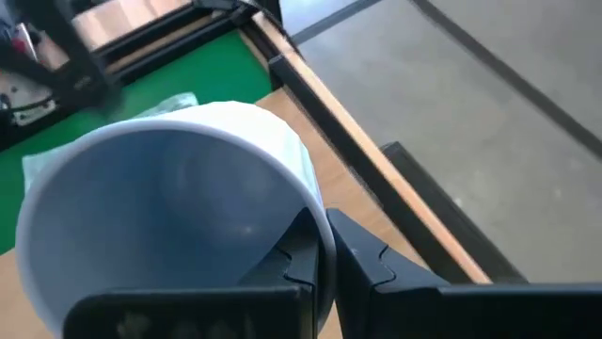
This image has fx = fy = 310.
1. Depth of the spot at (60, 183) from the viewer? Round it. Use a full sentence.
The camera is separated from the spot at (60, 183) by 0.09 m.
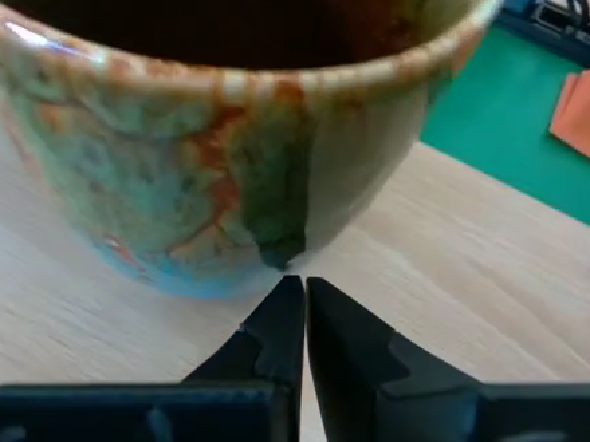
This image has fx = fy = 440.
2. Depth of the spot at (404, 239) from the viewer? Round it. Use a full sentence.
The camera is separated from the spot at (404, 239) by 0.19 m.
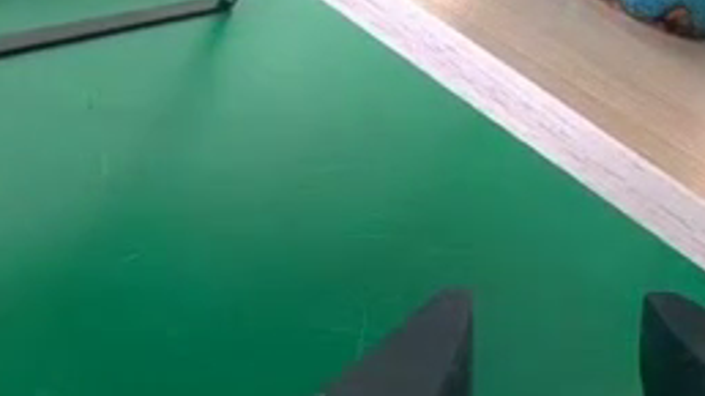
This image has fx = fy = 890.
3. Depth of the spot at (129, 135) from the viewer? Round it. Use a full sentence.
The camera is separated from the spot at (129, 135) by 0.37 m.
